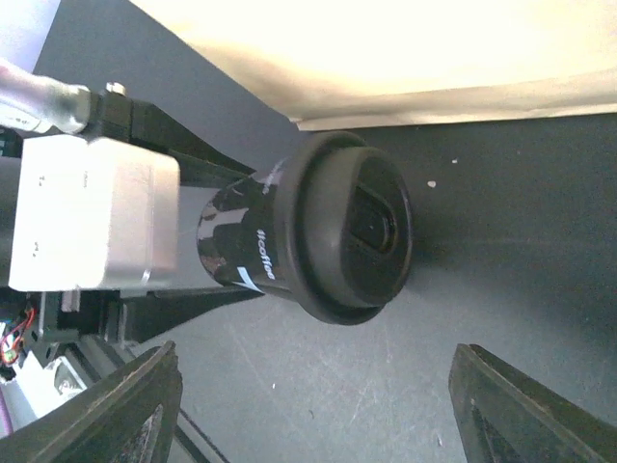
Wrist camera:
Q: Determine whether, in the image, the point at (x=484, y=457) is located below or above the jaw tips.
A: Below
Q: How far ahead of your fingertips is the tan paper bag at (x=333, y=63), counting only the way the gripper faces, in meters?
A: 0.116 meters
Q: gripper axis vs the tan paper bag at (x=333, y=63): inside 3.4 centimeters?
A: No
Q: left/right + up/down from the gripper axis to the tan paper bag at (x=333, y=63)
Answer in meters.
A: Right by 0.008 meters; up by 0.066 meters
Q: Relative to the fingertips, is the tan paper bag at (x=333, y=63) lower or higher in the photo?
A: Higher
